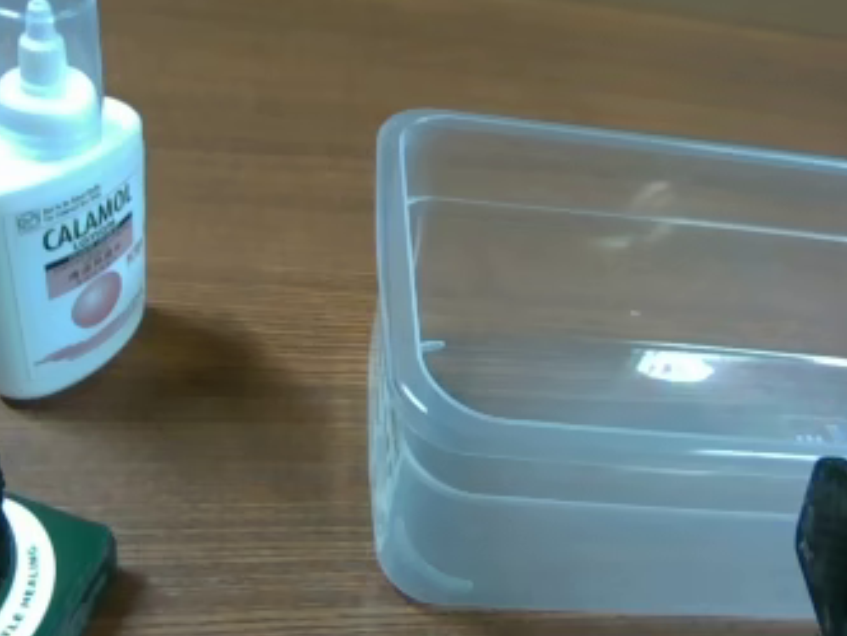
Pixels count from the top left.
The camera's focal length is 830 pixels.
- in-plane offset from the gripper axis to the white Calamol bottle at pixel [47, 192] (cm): left: 9.9 and down: 2.4
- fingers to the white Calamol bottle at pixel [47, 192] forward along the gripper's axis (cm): 13.5
